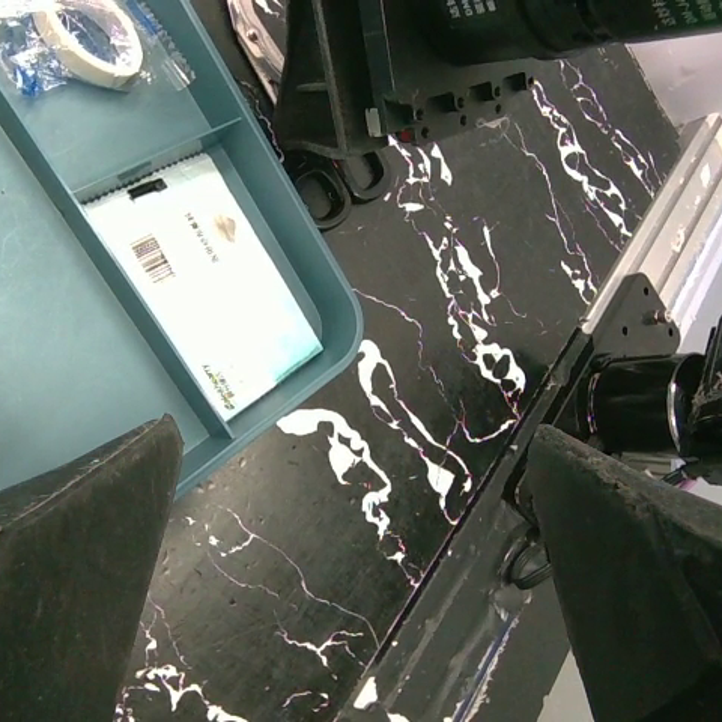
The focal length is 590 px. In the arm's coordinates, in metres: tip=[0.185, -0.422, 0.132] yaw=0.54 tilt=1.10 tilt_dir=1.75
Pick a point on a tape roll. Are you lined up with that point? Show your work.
Tape roll: pixel (83, 63)
Spot straight below the gripper: (218, 436)
Error right in the picture ≈ -0.055 m
Error up in the picture ≈ 0.133 m
Picture right, in the arm's axes = (cos(yaw), sin(yaw)) = (cos(0.54), sin(0.54)) = (0.858, 0.514)
Picture up, in the arm's axes = (-sin(yaw), cos(yaw)) = (-0.514, 0.858)
Move = error right · picture right + error up · picture up = -0.055 · (0.858, 0.514) + 0.133 · (-0.514, 0.858) = (-0.116, 0.086) m
Target = tip + move = (0.185, -0.422) + (-0.116, 0.086) = (0.069, -0.336) m
Length of the move = √((-0.116)² + 0.086²) = 0.144 m
Lined up (within 0.02 m)? 0.144 ≥ 0.02, so no
